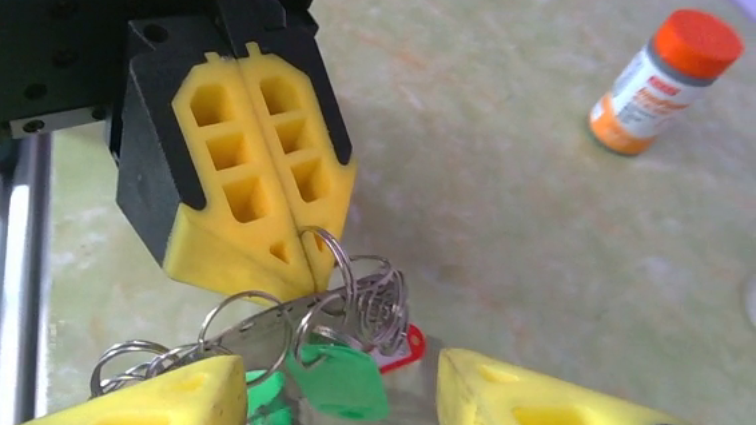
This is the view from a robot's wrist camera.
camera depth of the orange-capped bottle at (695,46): 34.1 cm
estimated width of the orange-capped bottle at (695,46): 5.1 cm
